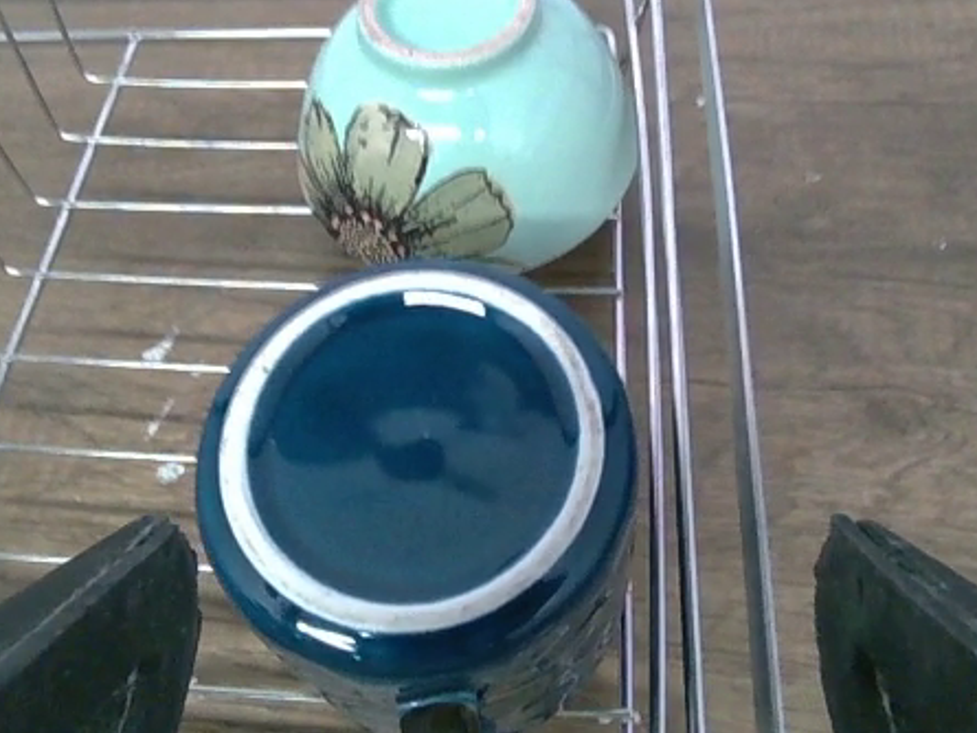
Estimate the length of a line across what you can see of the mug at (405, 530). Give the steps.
Real size ≈ 7.9 cm
Edge pixels: (282, 654), (596, 341)
Size in the image = sqrt((596 - 282)^2 + (654 - 341)^2) = 443 px
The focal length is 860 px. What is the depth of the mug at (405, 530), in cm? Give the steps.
Distance from the camera = focal length * real size / size in the image = 860 * 7.9 / 443 = 15.3 cm
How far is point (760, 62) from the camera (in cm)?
35.5
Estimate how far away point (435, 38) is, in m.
0.249
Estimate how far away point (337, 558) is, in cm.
14.5
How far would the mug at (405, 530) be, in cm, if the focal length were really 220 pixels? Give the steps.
Distance from the camera = focal length * real size / size in the image = 220 * 7.9 / 443 = 3.9 cm
